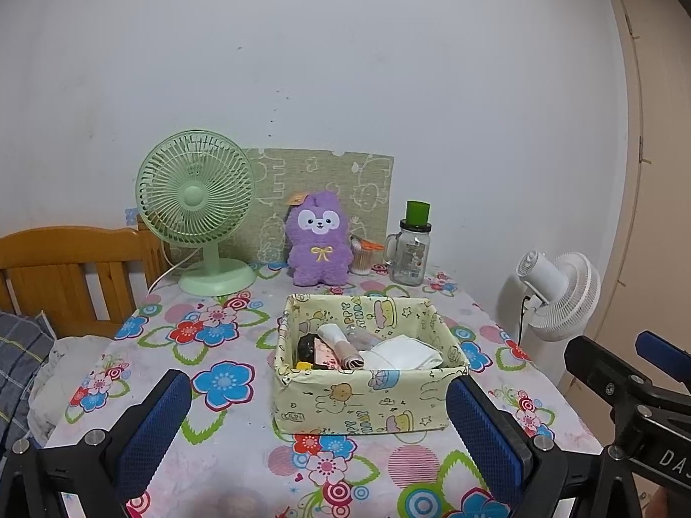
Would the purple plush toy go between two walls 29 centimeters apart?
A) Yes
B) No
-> A
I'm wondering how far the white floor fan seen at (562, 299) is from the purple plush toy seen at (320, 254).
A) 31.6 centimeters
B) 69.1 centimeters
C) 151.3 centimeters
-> B
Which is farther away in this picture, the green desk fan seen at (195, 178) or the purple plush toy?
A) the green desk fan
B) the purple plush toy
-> B
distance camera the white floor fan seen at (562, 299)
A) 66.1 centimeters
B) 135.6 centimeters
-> A
